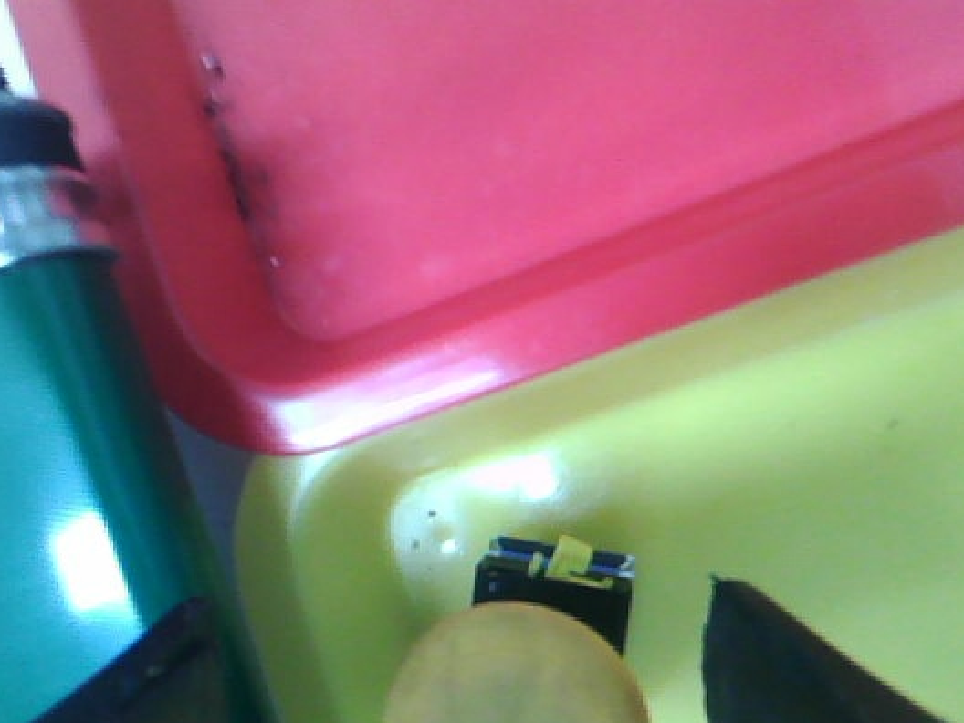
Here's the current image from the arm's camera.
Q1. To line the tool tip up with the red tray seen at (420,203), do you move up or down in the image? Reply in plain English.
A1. Up, in the image.

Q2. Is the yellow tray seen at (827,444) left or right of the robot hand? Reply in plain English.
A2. Right, judging by the image.

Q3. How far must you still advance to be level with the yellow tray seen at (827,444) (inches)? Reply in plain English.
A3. Close to 3.0 in.

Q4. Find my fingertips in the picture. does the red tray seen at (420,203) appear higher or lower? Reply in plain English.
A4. The red tray seen at (420,203) is higher in the picture.

